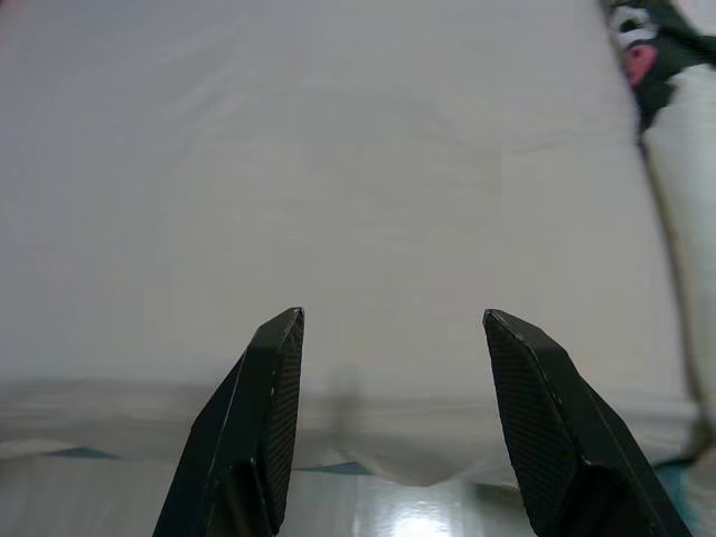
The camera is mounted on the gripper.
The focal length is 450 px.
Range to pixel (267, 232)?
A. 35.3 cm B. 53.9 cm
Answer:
A.
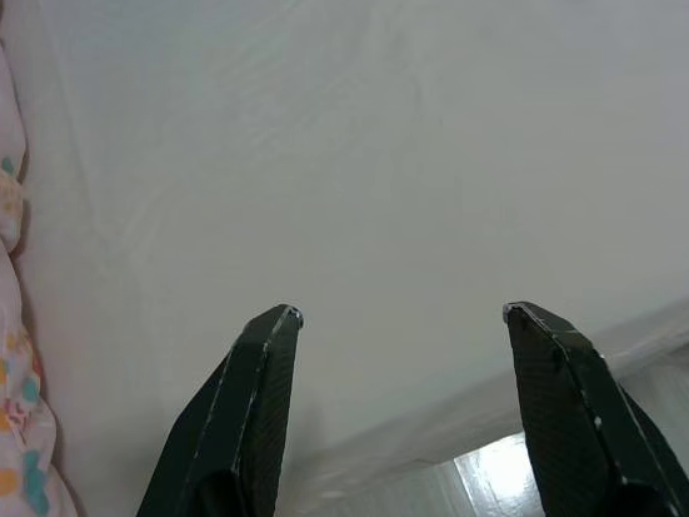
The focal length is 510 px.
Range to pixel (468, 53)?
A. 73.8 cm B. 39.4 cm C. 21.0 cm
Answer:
B.
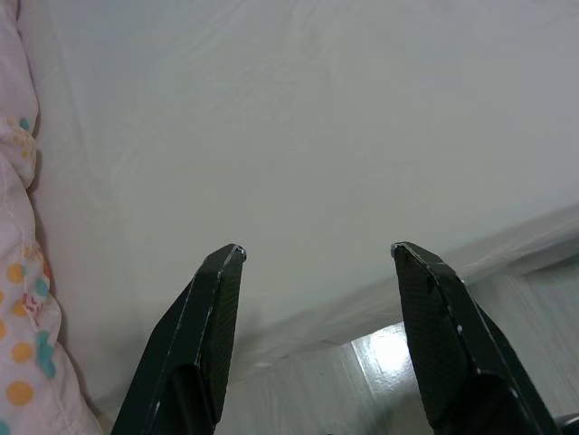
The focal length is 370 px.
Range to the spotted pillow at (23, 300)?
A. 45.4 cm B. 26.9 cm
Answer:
B.
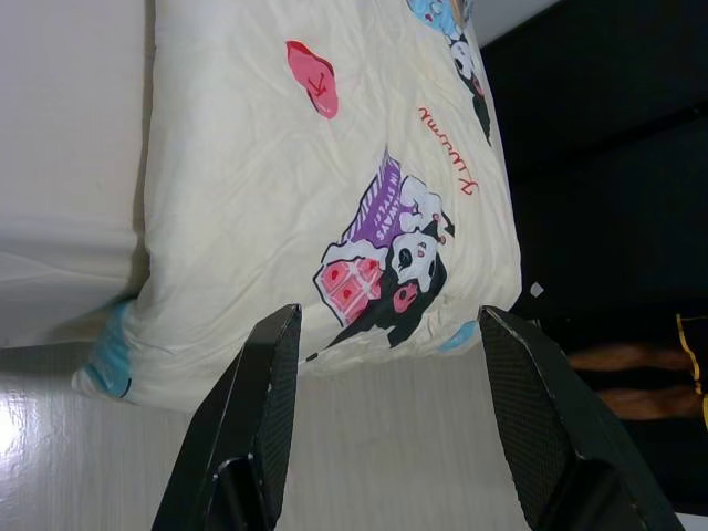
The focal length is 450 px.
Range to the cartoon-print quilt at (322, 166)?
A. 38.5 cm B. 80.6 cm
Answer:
A.
